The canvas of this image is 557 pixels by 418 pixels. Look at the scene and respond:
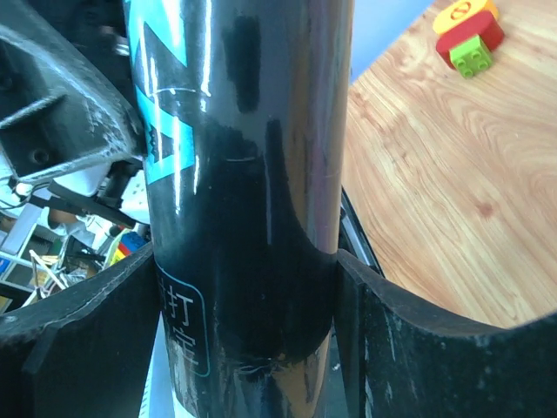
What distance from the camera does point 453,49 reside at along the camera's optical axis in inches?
16.84

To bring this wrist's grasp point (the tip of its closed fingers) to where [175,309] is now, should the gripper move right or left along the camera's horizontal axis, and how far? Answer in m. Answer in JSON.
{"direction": "left", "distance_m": 0.020}

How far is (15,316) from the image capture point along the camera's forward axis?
77mm

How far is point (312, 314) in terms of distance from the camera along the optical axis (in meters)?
0.116

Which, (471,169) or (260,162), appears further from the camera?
(471,169)

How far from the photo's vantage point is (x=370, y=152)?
504mm

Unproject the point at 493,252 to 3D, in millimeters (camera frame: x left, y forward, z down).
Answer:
(-183, 325, 37)

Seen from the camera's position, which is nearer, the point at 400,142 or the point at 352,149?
the point at 400,142

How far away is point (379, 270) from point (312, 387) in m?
0.299

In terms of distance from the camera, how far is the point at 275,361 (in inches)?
4.49

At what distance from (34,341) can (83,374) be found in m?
0.021

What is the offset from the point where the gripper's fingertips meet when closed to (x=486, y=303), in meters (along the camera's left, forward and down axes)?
(-0.181, 0.161, 0.060)

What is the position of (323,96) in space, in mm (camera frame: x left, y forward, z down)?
(-12, 97, -29)

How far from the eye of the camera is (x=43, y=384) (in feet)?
0.211

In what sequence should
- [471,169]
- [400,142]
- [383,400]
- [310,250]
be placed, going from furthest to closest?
1. [400,142]
2. [471,169]
3. [310,250]
4. [383,400]

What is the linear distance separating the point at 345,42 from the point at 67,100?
0.085 m

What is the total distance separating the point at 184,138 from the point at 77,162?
0.167 ft

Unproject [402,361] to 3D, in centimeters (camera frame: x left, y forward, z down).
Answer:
(-2.3, 6.9, 2.8)

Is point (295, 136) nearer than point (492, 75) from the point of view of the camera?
Yes

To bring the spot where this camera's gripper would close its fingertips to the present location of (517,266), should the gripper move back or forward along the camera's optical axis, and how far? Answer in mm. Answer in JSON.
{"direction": "forward", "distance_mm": 156}

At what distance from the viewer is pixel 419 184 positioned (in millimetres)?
419

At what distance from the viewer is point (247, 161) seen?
0.094 m

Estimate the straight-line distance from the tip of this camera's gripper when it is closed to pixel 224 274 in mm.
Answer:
46

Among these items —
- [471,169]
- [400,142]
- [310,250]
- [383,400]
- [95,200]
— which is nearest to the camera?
[383,400]

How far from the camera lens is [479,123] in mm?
396

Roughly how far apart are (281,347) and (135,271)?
50mm

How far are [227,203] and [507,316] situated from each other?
0.940ft
